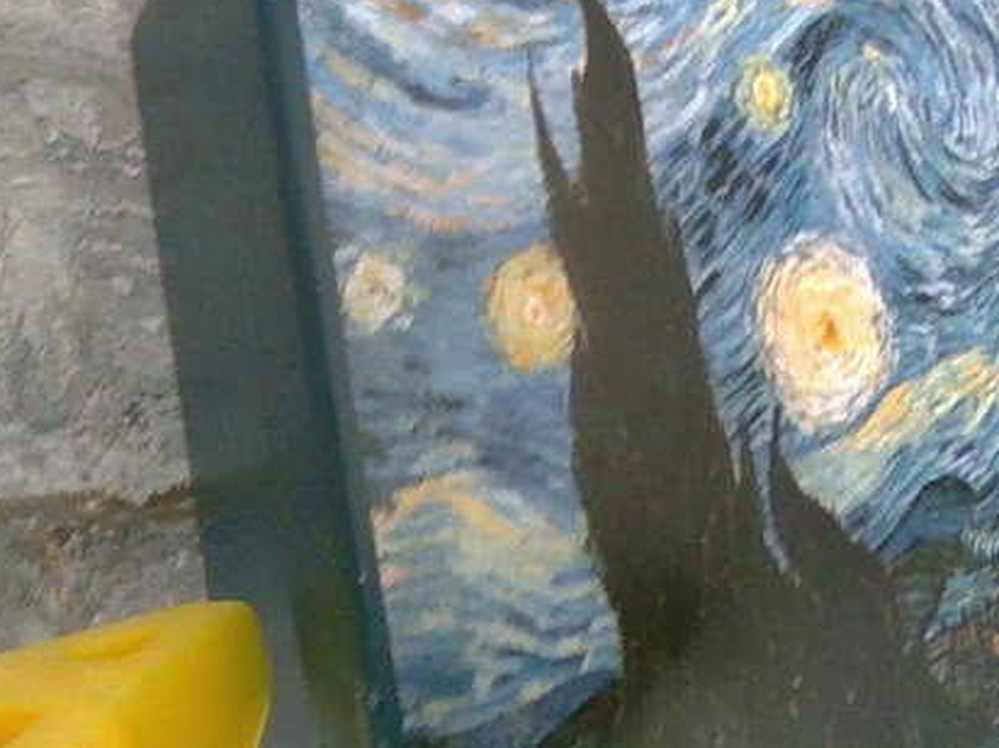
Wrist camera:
Q1. How far does the Starry Night printed box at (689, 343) lie from the point of view of this shot?
A1. Maybe 102 millimetres.

Q2. How do I reposition the tool tip sideways and up or down so it's aimed at the Starry Night printed box?
A2. Translate 4 millimetres to the right and 23 millimetres up.

